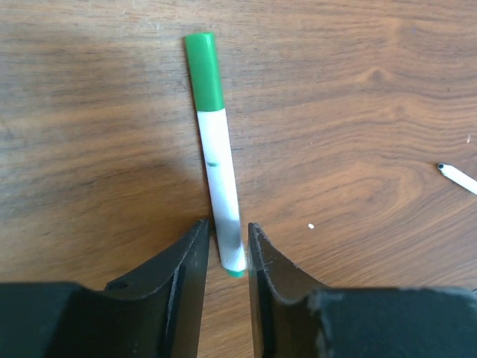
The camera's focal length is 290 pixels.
how far is the white pen seen at 451,171 in front of gripper along the direction its pointing
=> I'd say 79 millimetres.
What's the along-axis gap between the gripper tips and the green cap seen at 203,59?
=> Approx. 32 millimetres.
How far left/right must the TCP travel to sit in line with the green cap seen at 203,59?
=> Roughly 7 millimetres left for the green cap seen at 203,59.
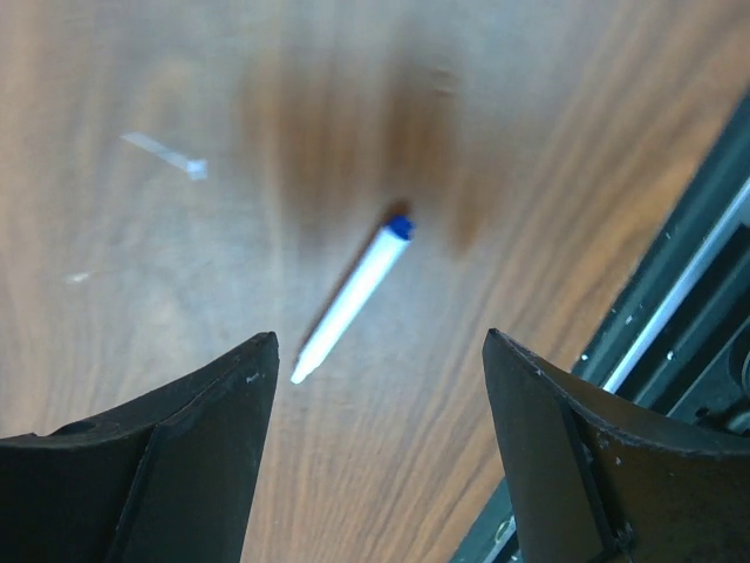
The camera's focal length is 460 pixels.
how far is the small blue pen cap seen at 400,225 in front of gripper along the direction its pointing
=> I'd say 40 millimetres.
How far left/right must the TCP travel to sit in line with the small blue pen cap seen at 400,225?
=> Roughly 7 millimetres right for the small blue pen cap seen at 400,225.
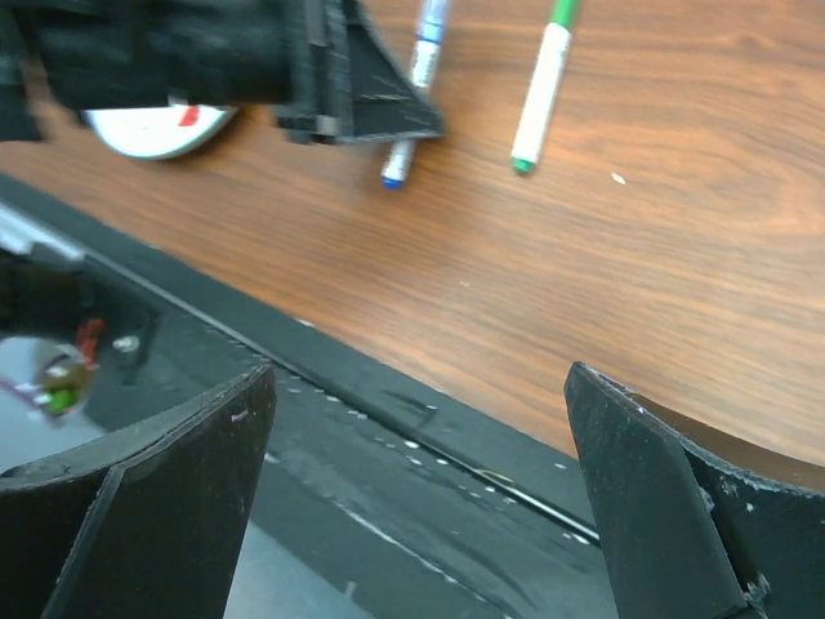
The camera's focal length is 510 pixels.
how far is the pen seen at 405,148 in front of gripper along the direction its pointing
=> I'd say 226 millimetres.
How far left/right must the TCP travel to sit in line with the pen seen at 405,148?
=> Roughly 11 millimetres left for the pen seen at 405,148.
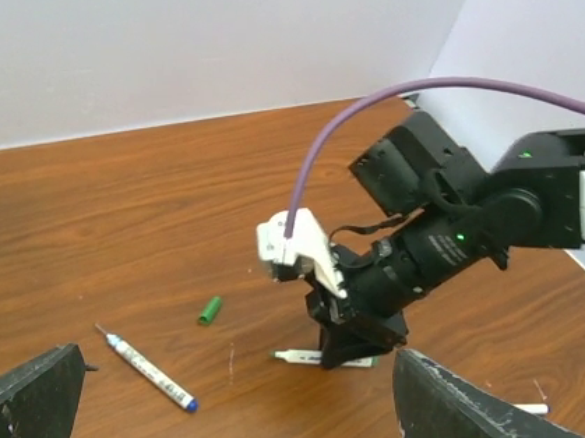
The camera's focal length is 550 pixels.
how far is the white pen seen at 150,371 in front of gripper along the direction its pointing
=> I'd say 177 millimetres.
How far left/right must the TCP travel to sit in line with the white pen seen at 150,371?
=> Roughly 94 millimetres left for the white pen seen at 150,371.
